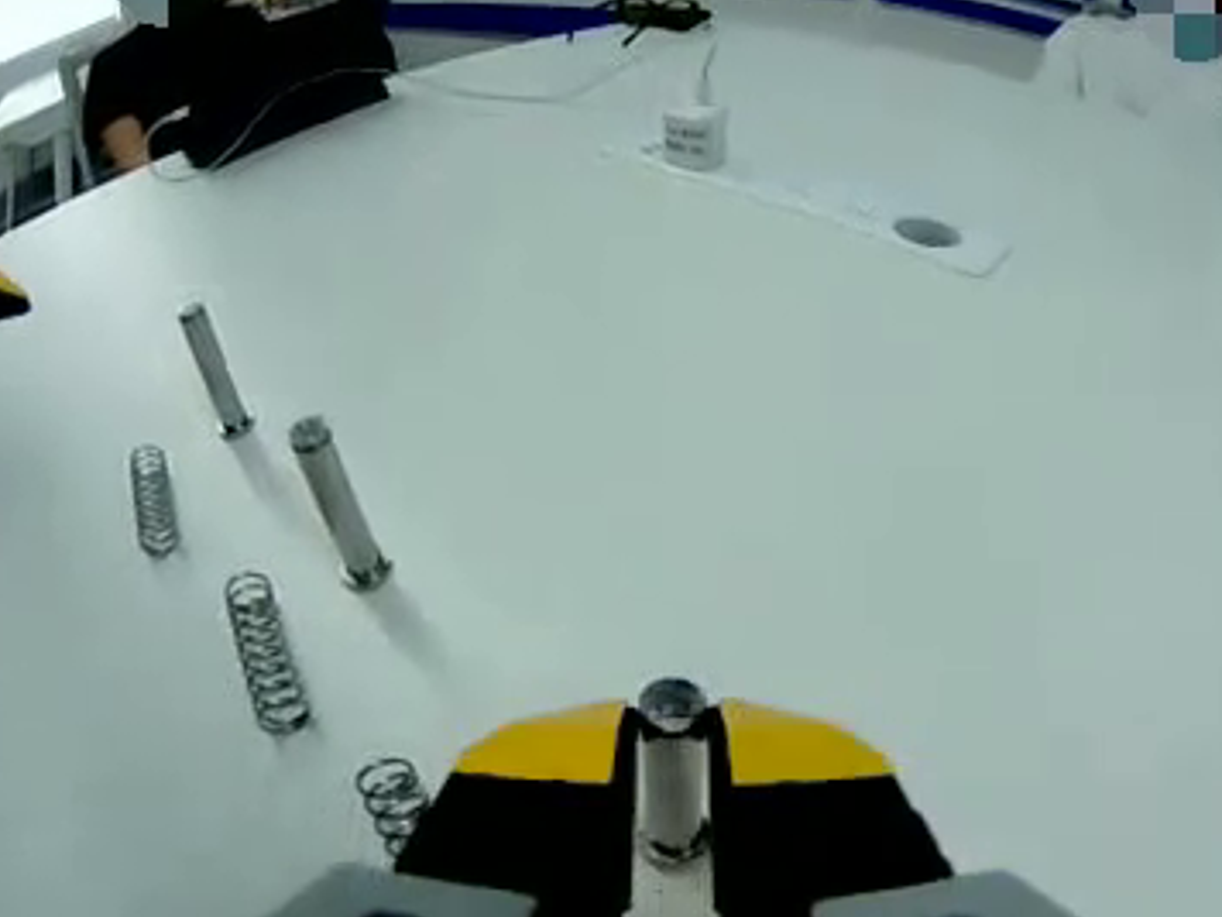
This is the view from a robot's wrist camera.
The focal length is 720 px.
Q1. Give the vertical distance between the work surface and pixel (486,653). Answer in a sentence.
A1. It's 0.000 metres up.

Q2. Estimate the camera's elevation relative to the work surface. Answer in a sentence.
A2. The camera is at 0.169 metres.

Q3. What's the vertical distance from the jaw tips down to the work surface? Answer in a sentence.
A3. The tips are 0.046 metres up.

